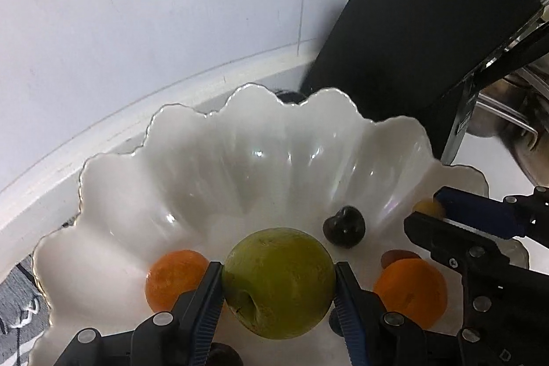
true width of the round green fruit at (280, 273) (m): 0.045
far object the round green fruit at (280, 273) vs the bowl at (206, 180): bowl
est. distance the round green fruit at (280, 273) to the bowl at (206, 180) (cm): 11.2
